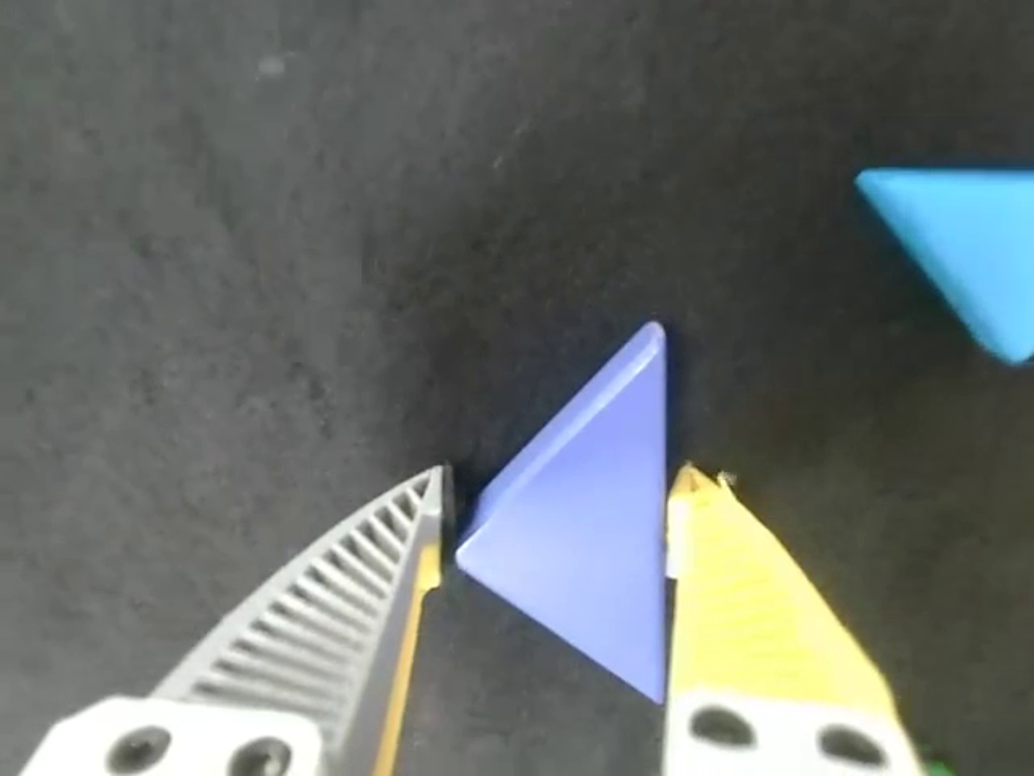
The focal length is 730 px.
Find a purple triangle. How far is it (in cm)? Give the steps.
Location: (590, 518)
Opposite edges: (474, 512), (663, 512)
Span in the image = 663 - 474 = 189 px
Physical span ≈ 2.7 cm
Distance = focal length · physical span / span in the image = 730 · 2.7 / 189 = 10.4 cm
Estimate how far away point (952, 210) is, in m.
0.09
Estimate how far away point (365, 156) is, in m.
0.09
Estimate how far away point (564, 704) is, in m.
0.13
